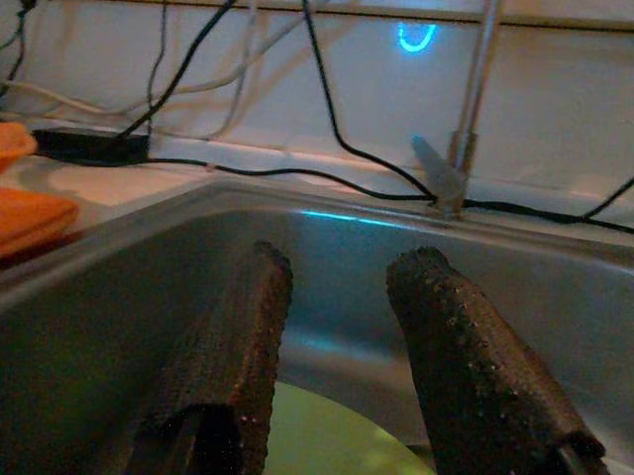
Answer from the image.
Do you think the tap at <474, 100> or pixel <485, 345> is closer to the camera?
Pixel <485, 345>
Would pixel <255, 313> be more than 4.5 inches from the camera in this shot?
No
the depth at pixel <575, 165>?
17.1 inches
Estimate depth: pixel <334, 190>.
19.1 inches
